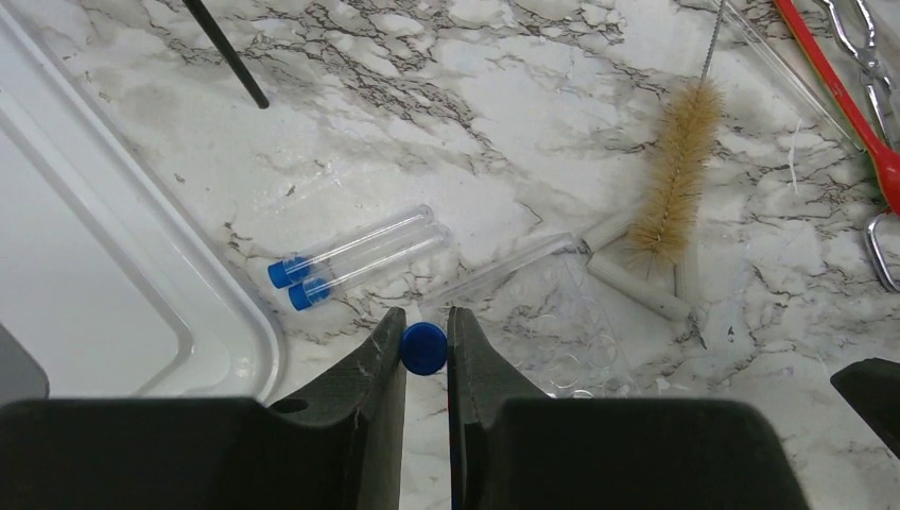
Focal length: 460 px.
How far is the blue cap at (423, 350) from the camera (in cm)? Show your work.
Real size ≈ 1.4 cm
Edge pixels: (423, 322), (423, 375)
Apparent size = 375 − 322 = 53 px
Distance from the camera = focal length × real size ÷ apparent size = 460 × 1.4 ÷ 53 = 12.2 cm
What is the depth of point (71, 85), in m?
0.224
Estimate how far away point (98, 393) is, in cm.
21.3
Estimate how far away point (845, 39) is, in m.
0.237
